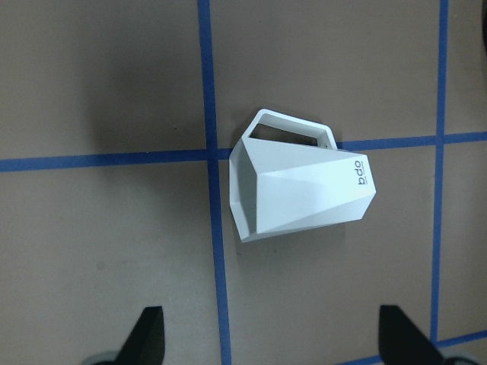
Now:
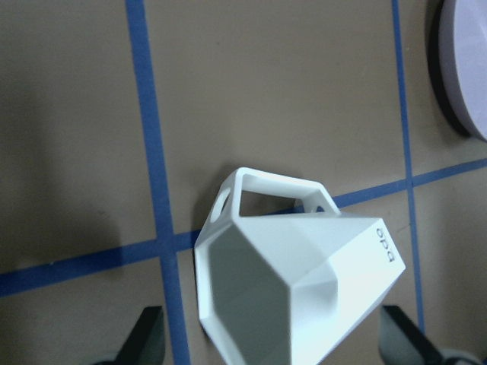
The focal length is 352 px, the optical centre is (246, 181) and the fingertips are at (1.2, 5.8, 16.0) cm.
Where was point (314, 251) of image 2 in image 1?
[287, 161]
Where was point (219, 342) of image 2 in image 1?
[238, 221]
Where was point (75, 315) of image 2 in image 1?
[158, 184]
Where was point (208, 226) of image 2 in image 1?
[238, 145]
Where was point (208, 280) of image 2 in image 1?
[236, 180]
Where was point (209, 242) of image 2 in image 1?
[235, 154]
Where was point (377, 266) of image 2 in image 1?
[345, 184]
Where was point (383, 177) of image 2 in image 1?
[408, 131]
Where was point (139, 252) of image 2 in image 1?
[195, 155]
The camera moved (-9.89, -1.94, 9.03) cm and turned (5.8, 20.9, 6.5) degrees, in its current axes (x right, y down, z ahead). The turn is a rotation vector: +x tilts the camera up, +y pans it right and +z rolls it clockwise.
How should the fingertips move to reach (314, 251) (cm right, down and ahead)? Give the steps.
Match in image 1: (287, 161)
Lens distortion: small
Corrected for the turn = (287, 161) rotated by (-5.8, -20.9, -6.5) degrees = (156, 200)
Parallax in x = 156 - 314 = -158 px
Pixels from centre = 156 - 246 = -90 px
Depth = (focal length · move right - pixels from centre · move ahead) / parallax = (352 · (-9.89) - (-90) · 9.03) / (-158) = (-3481.28 - (-812.7)) / (-158) = -2668.58 / (-158) = 16.9 cm
Right of the camera = (x - centre x) · depth / focal length = (314 - 246) · 16.9 / 352 = 3.3 cm
Down from the camera = (y - centre y) · depth / focal length = (251 - 181) · 16.9 / 352 = 3.4 cm
From the fingertips = (right, down, depth) - fingertips = (3.3, 3.4, 16.9) - (1.2, 5.8, 16.0) = (2.1, -2.4, 0.9) cm
Would the fingertips close on that exact spot? no
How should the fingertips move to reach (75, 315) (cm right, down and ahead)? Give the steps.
Match in image 1: (158, 184)
Lens distortion: small
Corrected for the turn = (158, 184) rotated by (-5.8, -20.9, -6.5) degrees = (2, 244)
Parallax in x = 2 - 75 = -73 px
Pixels from centre = 2 - 246 = -244 px
Depth = (focal length · move right - pixels from centre · move ahead) / parallax = (352 · (-9.89) - (-244) · 9.03) / (-73) = (-3481.28 - (-2203.32)) / (-73) = -1277.96 / (-73) = 17.5 cm
Right of the camera = (x - centre x) · depth / focal length = (75 - 246) · 17.5 / 352 = -8.5 cm
Down from the camera = (y - centre y) · depth / focal length = (315 - 181) · 17.5 / 352 = 6.7 cm
From the fingertips = (right, down, depth) - fingertips = (-8.5, 6.7, 17.5) - (1.2, 5.8, 16.0) = (-9.7, 0.9, 1.5) cm
Would the fingertips close on that exact spot? no
